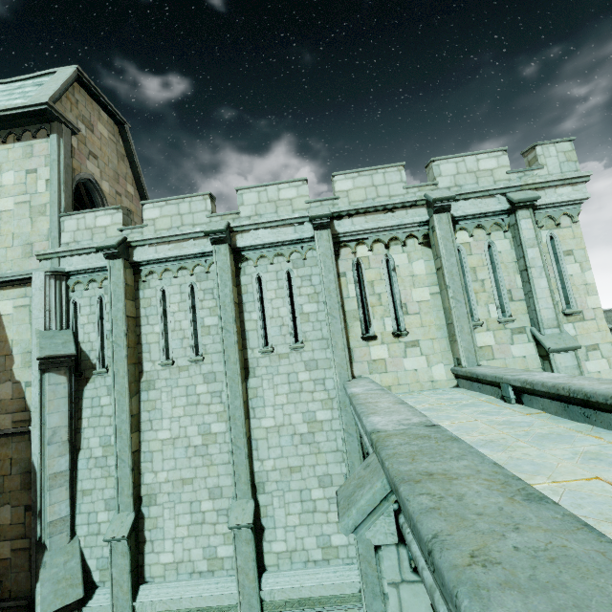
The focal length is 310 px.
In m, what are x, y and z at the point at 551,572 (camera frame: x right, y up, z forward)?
(1.02, -1.11, 1.28)

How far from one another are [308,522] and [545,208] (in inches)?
464

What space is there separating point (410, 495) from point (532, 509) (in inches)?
26.3

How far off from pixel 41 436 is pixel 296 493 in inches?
298

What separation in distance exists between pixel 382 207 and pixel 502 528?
9239mm

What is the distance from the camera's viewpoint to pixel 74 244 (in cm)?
1025

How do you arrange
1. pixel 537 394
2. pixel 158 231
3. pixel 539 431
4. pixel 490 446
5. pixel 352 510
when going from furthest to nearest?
pixel 158 231 > pixel 537 394 > pixel 539 431 > pixel 490 446 > pixel 352 510

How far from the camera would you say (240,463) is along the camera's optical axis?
866cm

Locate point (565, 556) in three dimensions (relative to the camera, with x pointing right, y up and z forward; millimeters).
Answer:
(1150, -1108, 1355)

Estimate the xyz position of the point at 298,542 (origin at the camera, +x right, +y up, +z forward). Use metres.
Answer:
(-0.20, -6.54, 8.45)

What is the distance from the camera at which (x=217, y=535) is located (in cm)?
863

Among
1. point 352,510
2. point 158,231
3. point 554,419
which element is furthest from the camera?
point 158,231

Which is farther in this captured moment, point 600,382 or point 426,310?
point 426,310

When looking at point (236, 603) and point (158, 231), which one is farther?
point (158, 231)

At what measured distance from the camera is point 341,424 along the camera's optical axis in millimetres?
8609

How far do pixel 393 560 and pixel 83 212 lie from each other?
12.5m

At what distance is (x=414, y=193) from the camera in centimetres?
976

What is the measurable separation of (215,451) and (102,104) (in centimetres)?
1546

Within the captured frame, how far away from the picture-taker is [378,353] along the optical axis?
9391 millimetres

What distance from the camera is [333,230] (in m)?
9.72

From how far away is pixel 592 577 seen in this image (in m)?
1.23

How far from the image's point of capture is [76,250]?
10062 millimetres
